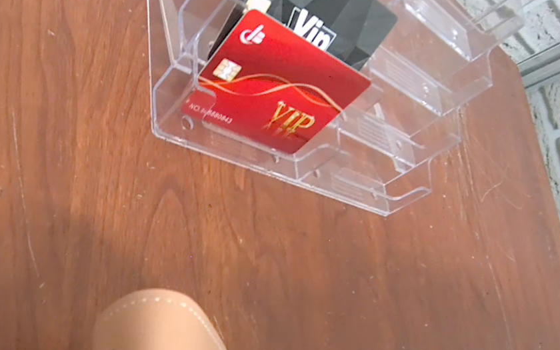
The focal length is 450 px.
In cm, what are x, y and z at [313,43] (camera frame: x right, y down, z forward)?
(1.2, -5.5, 22.7)

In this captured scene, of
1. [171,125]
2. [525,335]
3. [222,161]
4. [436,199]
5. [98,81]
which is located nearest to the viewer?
[98,81]

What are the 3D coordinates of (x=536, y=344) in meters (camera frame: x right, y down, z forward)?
(0.238, 0.158, 0.504)

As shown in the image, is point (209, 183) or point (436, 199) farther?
point (436, 199)

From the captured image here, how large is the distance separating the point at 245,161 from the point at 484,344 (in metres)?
0.283

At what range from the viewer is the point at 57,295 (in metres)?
0.141

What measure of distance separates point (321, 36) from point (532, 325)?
41.4cm

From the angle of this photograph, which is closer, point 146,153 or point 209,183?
point 146,153

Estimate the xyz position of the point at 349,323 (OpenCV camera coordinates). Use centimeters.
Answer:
(3.8, 8.2, 27.4)

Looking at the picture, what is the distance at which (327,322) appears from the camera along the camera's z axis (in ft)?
0.850

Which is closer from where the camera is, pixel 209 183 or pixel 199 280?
pixel 199 280

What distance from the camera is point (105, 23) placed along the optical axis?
0.659 ft

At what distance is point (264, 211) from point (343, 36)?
8.6 centimetres

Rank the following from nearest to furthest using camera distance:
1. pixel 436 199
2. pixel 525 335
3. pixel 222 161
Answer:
pixel 222 161, pixel 436 199, pixel 525 335

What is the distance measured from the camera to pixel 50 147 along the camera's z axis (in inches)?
6.23

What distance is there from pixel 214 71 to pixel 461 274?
0.302 metres

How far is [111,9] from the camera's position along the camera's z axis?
207 mm

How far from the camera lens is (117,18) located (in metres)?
0.207

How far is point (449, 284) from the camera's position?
0.396 m

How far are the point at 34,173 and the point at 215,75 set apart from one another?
0.090 metres

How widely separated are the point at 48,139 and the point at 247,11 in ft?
0.305

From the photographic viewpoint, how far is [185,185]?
208 millimetres

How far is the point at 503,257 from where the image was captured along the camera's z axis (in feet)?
1.674
